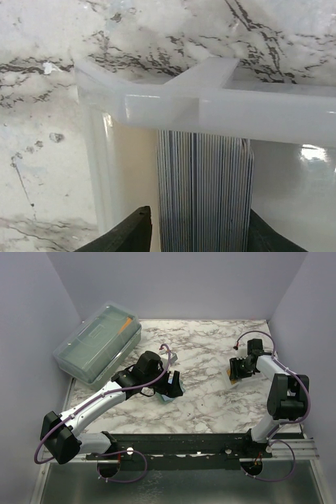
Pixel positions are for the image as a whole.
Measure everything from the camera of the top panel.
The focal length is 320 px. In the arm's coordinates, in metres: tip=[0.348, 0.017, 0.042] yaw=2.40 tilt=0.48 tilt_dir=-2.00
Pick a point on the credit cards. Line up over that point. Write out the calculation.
Credit cards: at (204, 179)
Going straight down, the gripper lands at: (194, 214)
Gap right in the image ≈ 0.009 m
Gap up in the image ≈ 0.029 m
Image right, in the arm's axes = (cos(yaw), sin(yaw)) = (cos(2.40), sin(2.40)) = (-0.737, 0.675)
Image up, in the arm's axes = (-sin(yaw), cos(yaw)) = (-0.675, -0.737)
Move = gap right × image right + gap up × image up = 0.009 × (-0.737, 0.675) + 0.029 × (-0.675, -0.737) = (-0.026, -0.015) m
Target = tip + move = (0.348, 0.017) + (-0.026, -0.015) = (0.322, 0.002) m
Distance to move = √((-0.026)² + (-0.015)²) = 0.030 m
Lined up to begin with (within 0.02 m)? 0.030 ≥ 0.02, so no
